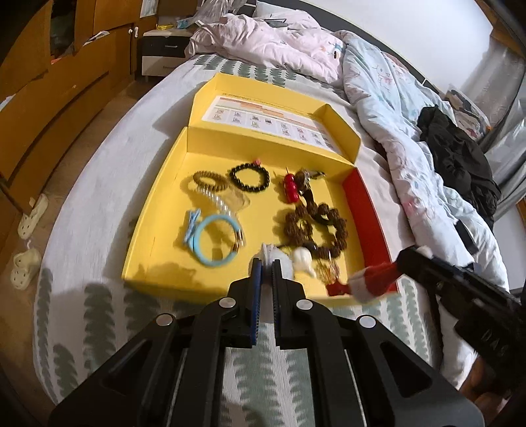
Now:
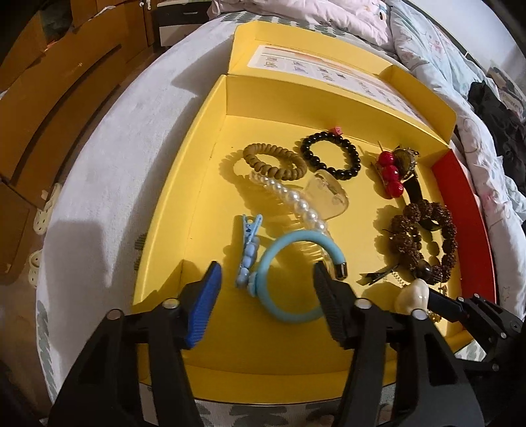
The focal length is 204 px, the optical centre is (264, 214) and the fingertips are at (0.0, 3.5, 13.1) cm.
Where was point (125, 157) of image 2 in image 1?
[122, 174]
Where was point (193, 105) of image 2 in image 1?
[166, 145]
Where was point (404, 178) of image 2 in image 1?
[303, 190]
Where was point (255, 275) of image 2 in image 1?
[193, 238]
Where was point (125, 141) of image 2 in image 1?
[121, 163]
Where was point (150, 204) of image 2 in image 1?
[139, 203]
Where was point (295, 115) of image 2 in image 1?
[230, 152]
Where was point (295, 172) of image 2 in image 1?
[223, 187]
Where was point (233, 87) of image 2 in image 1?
[191, 135]
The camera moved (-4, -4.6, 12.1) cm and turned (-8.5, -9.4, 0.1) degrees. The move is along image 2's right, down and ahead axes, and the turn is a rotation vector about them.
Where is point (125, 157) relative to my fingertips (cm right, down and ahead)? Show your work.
In image 1: (122, 174)
Lens distortion: too large to triangulate
Depth by eye ≈ 16.3 cm
Right of the camera ≈ -13.8 cm
Down from the camera ≈ -5.6 cm
Offset = (right, down, depth) − fingertips = (-13.8, -5.6, 16.3) − (0.0, 3.5, 13.1) = (-13.8, -9.1, 3.2) cm
If I closed now, would that point be between the fingertips? no
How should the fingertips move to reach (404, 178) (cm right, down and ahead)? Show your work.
In image 1: (303, 190)
Lens distortion: too large to triangulate
Depth by eye ≈ 18.0 cm
Right of the camera ≈ 15.3 cm
Down from the camera ≈ -3.9 cm
Offset = (right, down, depth) − fingertips = (15.3, -3.9, 18.0) − (0.0, 3.5, 13.1) = (15.3, -7.4, 4.9) cm
If I closed now, would that point be between the fingertips? no
